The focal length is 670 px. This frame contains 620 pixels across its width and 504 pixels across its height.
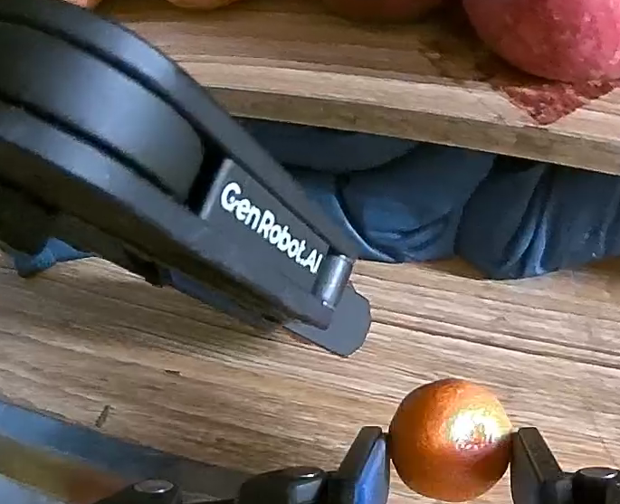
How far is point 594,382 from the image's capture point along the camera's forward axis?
0.660 feet

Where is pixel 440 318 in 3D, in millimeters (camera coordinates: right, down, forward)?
(44, 23, 228)

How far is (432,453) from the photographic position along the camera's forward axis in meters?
0.13

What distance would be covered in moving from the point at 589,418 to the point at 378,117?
0.12 meters

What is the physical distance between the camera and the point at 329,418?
208mm

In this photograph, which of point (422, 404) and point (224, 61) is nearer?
point (422, 404)

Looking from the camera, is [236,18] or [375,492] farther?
[236,18]

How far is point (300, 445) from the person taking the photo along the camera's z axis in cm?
20.2

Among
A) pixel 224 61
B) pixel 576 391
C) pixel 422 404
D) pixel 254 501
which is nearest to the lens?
pixel 254 501

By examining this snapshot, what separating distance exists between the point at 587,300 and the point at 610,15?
0.335 ft

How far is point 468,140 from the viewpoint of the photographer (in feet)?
0.66

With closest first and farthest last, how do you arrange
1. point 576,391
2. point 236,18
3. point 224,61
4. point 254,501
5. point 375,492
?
point 254,501 → point 375,492 → point 576,391 → point 224,61 → point 236,18

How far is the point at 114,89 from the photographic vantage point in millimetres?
87

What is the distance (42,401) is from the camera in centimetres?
22.7

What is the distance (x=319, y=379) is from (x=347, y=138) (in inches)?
3.16

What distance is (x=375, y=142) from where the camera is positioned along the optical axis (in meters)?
0.23

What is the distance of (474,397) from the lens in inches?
5.41

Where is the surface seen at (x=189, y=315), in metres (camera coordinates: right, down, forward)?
(-0.044, 0.023, 0.245)

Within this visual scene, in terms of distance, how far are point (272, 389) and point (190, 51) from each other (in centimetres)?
12.4

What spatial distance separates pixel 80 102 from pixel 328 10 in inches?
7.22

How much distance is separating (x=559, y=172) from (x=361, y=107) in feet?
0.22

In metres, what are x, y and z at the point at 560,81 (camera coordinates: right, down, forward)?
(0.078, -0.055, 0.200)

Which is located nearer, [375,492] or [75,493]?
[375,492]
